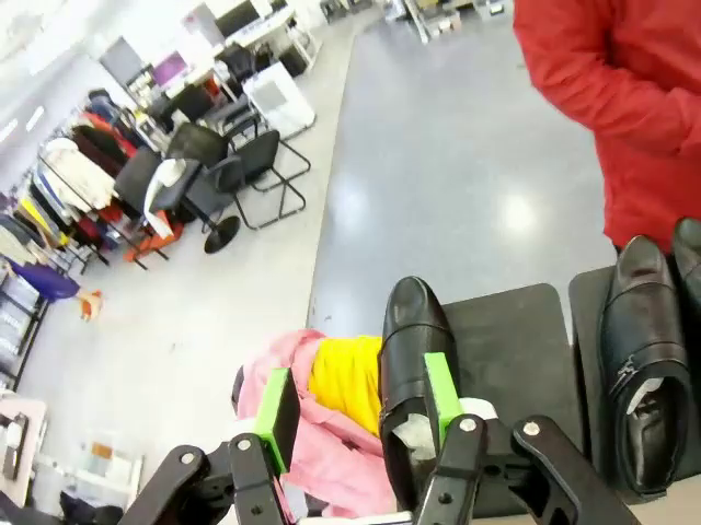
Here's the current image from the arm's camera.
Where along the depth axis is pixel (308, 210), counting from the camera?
2.52 m
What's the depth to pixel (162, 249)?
3.28 m
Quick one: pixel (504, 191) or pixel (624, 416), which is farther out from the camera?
Pixel (504, 191)
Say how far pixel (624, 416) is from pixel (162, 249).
3.59 m
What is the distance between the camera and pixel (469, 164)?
2.12 m
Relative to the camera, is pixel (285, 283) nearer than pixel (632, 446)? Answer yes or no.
No
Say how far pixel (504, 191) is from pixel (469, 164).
0.32 m
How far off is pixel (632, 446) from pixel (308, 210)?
2.37 m
